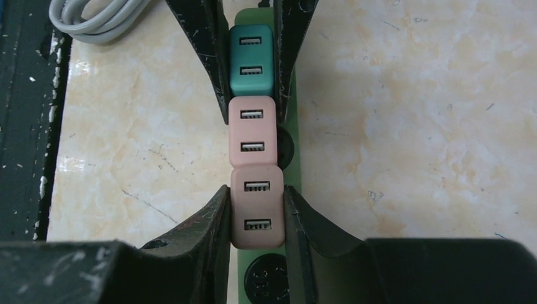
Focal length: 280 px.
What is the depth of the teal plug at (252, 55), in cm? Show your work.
Actual span ~ 4.1 cm
Edges: (252, 25), (252, 95)
Apparent span = 95 - 25 = 70 px
Depth = focal length * actual span / apparent span = 280 * 4.1 / 70 = 16.4 cm
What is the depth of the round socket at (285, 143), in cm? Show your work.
Actual span ~ 2.5 cm
Edges: (285, 129), (286, 167)
Apparent span = sqrt((286 - 285)**2 + (167 - 129)**2) = 38 px
Depth = focal length * actual span / apparent span = 280 * 2.5 / 38 = 18.4 cm
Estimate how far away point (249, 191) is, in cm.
13.1
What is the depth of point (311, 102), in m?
0.23
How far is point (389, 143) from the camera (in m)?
0.22
